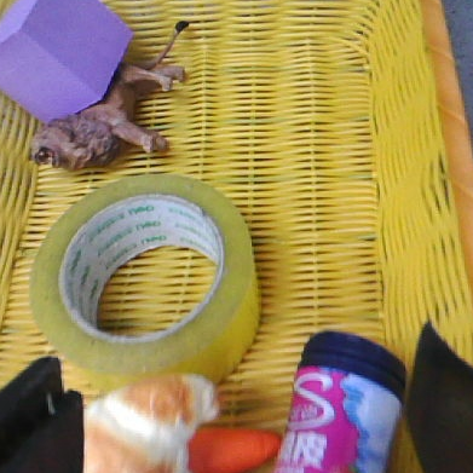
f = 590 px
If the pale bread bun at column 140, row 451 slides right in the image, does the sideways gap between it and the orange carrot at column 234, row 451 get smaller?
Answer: yes
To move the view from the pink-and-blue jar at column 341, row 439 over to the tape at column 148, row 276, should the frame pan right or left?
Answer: left
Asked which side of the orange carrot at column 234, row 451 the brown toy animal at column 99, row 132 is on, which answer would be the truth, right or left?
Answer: left
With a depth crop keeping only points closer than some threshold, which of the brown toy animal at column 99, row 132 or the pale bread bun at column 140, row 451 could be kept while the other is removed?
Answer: the pale bread bun
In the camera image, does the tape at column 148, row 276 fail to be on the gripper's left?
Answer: no
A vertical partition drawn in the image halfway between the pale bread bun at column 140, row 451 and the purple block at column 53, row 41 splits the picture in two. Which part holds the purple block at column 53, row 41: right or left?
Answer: left
